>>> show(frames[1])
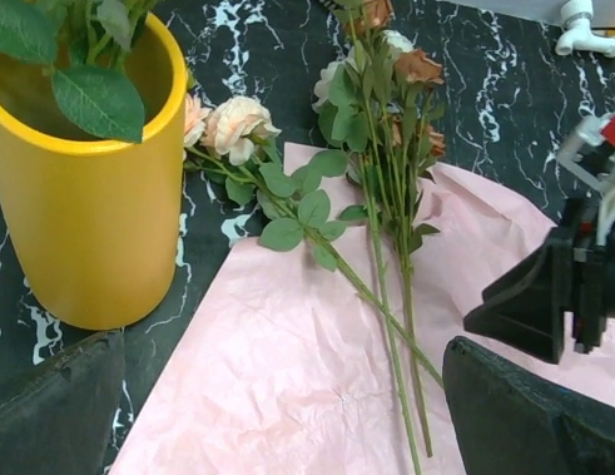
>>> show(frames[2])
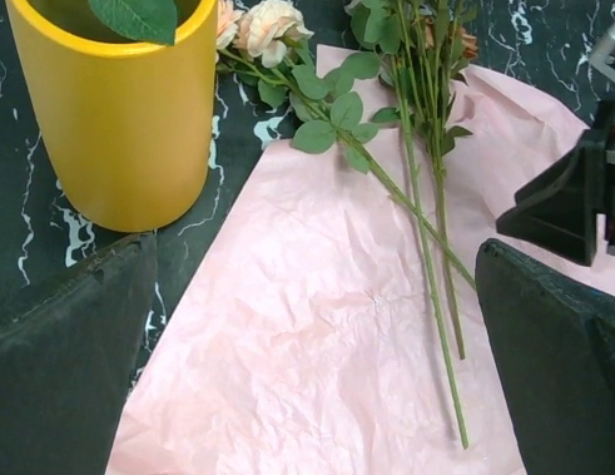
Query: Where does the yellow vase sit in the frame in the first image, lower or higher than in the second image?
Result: lower
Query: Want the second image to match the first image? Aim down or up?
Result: up
